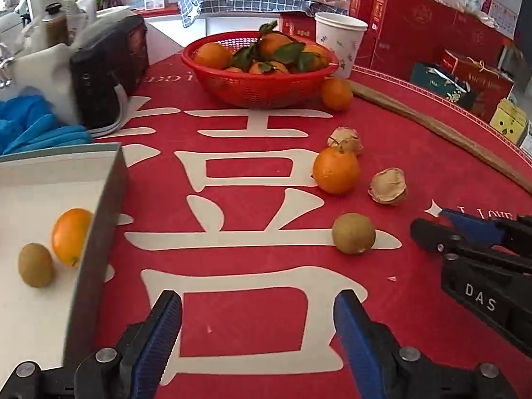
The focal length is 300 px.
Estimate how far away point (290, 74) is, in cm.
23.9
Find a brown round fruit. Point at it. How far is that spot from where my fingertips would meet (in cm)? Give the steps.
Where the fingertips would meet: at (256, 298), depth ≈ 13.1 cm
Brown round fruit: at (353, 232), depth ≈ 16.8 cm
Forward = object depth - fingertip depth = 16.8 - 13.1 = 3.7 cm
Right of the fingertips ≈ 5.8 cm
Down from the fingertips ≈ -2.8 cm
Total distance = sqrt(forward^2 + right^2 + down^2) = sqrt(3.7^2 + 5.8^2 + (-2.8)^2) = 7.4 cm
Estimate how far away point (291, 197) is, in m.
0.21
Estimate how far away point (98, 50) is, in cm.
20.4
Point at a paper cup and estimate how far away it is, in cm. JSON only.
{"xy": [340, 33], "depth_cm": 30.6}
